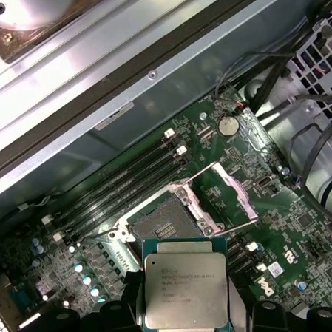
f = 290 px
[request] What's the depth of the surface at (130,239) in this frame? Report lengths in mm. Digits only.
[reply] 296
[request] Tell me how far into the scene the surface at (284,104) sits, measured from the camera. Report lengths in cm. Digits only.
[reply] 31.5
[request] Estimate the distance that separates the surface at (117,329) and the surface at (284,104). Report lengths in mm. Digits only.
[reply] 291
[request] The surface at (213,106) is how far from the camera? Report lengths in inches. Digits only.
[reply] 12.0
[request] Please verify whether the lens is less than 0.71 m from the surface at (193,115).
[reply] Yep.
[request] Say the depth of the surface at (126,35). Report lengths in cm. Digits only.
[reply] 33.1
